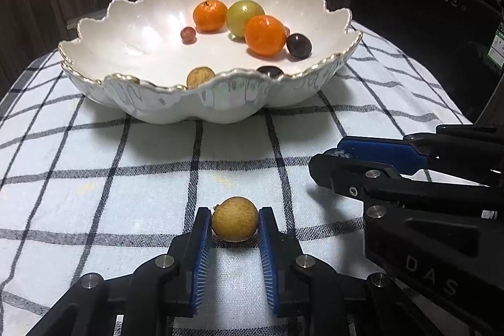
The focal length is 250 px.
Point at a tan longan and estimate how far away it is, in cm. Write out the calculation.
Position in the image: (233, 219)
Edge pixels: (211, 219), (258, 219)
Size in the image = 258 − 211 = 47 px
Physical size ≈ 2.2 cm
Distance from the camera = focal length × physical size ÷ size in the image = 250 × 2.2 ÷ 47 = 11.7 cm
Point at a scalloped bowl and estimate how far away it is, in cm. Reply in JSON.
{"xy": [173, 107], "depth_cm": 14.2}
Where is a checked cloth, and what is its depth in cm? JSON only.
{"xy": [55, 184], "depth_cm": 15.6}
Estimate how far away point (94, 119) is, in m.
0.203
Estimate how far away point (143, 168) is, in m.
0.169
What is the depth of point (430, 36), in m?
0.411
